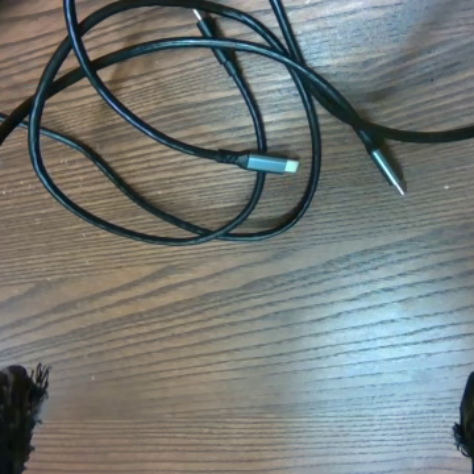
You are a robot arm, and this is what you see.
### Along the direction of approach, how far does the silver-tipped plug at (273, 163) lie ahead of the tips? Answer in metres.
0.148 metres.

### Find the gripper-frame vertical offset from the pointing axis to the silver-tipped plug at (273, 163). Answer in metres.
0.012 metres up.

